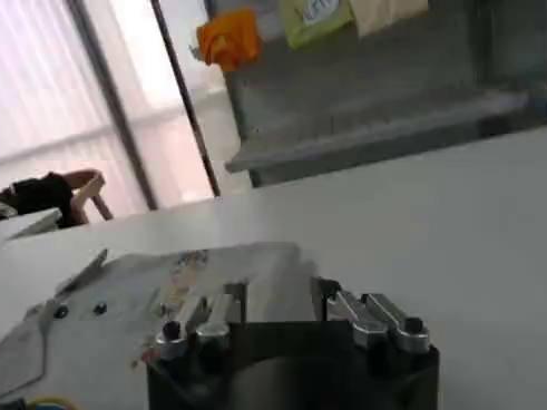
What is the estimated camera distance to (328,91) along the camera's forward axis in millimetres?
1463

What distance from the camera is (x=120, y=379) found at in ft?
0.837

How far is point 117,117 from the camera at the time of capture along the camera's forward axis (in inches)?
75.99

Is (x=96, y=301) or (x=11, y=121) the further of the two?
(x=11, y=121)

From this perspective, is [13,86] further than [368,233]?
Yes

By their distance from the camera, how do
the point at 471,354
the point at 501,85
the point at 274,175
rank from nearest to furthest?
the point at 471,354
the point at 501,85
the point at 274,175

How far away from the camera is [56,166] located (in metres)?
2.146

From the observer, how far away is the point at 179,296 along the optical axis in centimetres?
33.0

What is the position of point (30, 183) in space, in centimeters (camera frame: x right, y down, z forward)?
(-122.5, -10.9, 184.2)

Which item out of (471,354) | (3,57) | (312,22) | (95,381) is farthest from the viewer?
(3,57)

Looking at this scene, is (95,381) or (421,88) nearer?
(95,381)

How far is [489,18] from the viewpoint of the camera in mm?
1241

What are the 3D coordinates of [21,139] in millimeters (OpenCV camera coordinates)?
(-1459, -377, 2119)

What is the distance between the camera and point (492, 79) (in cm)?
126.9

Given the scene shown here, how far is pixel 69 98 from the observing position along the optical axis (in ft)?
6.444

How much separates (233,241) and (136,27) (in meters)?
1.652

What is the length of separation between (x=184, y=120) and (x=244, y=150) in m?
0.683

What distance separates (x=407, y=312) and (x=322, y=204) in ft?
0.838

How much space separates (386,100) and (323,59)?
285mm

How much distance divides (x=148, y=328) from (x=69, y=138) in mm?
2096

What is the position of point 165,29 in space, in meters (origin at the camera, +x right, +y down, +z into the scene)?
(-0.296, -0.480, 1.014)

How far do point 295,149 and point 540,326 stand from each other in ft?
3.172

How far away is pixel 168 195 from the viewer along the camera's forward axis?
2048 millimetres
